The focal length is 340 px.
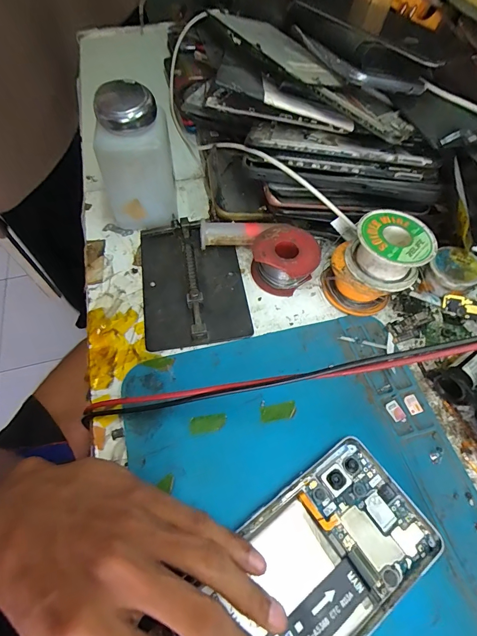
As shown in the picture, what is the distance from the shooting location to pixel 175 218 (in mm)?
296

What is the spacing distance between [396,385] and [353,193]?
0.505 ft

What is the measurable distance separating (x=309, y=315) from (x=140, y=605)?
199 mm

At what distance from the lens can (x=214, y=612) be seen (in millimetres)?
143

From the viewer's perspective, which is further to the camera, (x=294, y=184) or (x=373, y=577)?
(x=294, y=184)

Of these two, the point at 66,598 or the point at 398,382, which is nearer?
the point at 66,598

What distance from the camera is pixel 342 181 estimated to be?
276mm

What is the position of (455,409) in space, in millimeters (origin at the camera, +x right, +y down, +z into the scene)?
(147, 62, 233)

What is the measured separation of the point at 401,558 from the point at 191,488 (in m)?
0.120

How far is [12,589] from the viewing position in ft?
0.498

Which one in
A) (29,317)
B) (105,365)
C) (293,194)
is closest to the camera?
(105,365)

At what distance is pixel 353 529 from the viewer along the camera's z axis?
189mm

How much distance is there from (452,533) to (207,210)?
0.298 metres

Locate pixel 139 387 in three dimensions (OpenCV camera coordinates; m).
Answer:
(-0.067, 0.047, 0.233)

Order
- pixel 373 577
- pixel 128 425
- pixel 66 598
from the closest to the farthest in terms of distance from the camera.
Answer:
1. pixel 66 598
2. pixel 373 577
3. pixel 128 425

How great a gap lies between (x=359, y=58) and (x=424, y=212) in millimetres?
128

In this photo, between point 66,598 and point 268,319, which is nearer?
point 66,598

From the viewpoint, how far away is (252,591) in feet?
0.529

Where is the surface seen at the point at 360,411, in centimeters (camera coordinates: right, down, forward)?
(8.1, 6.2, 22.8)

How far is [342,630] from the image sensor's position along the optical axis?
0.544ft

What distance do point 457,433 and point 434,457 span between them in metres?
0.026

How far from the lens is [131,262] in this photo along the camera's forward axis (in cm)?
29.0

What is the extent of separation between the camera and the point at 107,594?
140 mm
